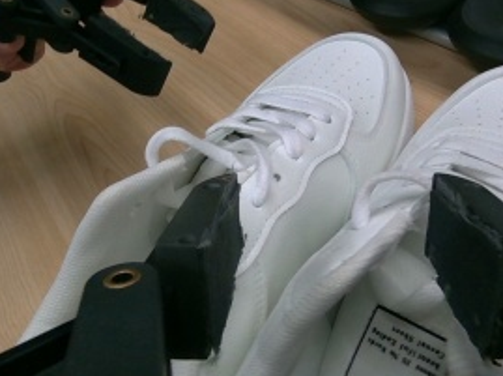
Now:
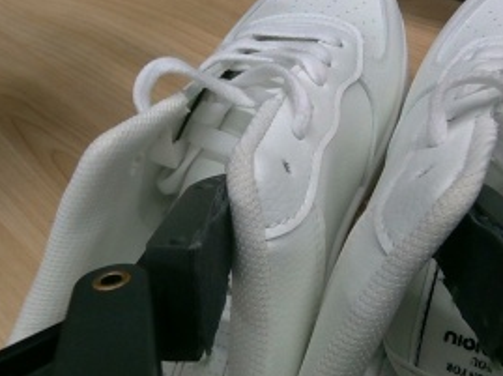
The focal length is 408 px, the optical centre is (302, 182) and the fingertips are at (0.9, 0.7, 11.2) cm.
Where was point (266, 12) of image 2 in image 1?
[281, 80]
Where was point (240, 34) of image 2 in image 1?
[251, 101]
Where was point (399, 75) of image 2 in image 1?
[391, 145]
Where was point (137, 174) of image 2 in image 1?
[137, 215]
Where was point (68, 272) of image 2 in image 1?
[76, 283]
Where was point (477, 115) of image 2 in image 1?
[403, 206]
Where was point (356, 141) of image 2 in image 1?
[324, 206]
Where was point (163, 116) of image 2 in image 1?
[161, 174]
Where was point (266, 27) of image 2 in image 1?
[273, 97]
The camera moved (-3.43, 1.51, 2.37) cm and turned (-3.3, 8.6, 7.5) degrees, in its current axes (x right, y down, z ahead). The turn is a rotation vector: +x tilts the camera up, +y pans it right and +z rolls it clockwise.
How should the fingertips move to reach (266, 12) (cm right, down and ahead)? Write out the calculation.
Match in image 1: (281, 80)
Lens distortion: small
Corrected for the turn = (281, 80) rotated by (3.3, -8.6, -7.5) degrees = (203, 60)
Shift in x = 203 - 266 = -63 px
Pixels from centre = 203 - 302 = -99 px
Depth = (focal length * move right - pixels from centre * move ahead) / shift = (408 * (-3.43) - (-99) * 2.37) / (-63) = (-1399.44 - (-234.63)) / (-63) = -1164.81 / (-63) = 18.5 cm
Right of the camera = (x - centre x) * depth / focal length = (266 - 302) * 18.5 / 408 = -1.6 cm
Down from the camera = (y - centre y) * depth / focal length = (12 - 182) * 18.5 / 408 = -7.7 cm
From the fingertips = (right, down, depth) - fingertips = (-1.6, -7.7, 18.5) - (0.9, 0.7, 11.2) = (-2.5, -8.4, 7.3) cm
Would the fingertips close on that exact spot? no
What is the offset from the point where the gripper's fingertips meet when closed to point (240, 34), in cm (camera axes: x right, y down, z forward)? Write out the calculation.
Match in image 1: (251, 101)
Lens distortion: small
Corrected for the turn = (251, 101) rotated by (3.3, -8.6, -7.5) degrees = (174, 85)
Shift in x = 174 - 240 = -66 px
Pixels from centre = 174 - 302 = -128 px
Depth = (focal length * move right - pixels from centre * move ahead) / shift = (408 * (-3.43) - (-128) * 2.37) / (-66) = (-1399.44 - (-303.36)) / (-66) = -1096.08 / (-66) = 16.6 cm
Right of the camera = (x - centre x) * depth / focal length = (240 - 302) * 16.6 / 408 = -2.5 cm
Down from the camera = (y - centre y) * depth / focal length = (34 - 182) * 16.6 / 408 = -6.0 cm
From the fingertips = (right, down, depth) - fingertips = (-2.5, -6.0, 16.6) - (0.9, 0.7, 11.2) = (-3.4, -6.7, 5.4) cm
Would the fingertips close on that exact spot? no
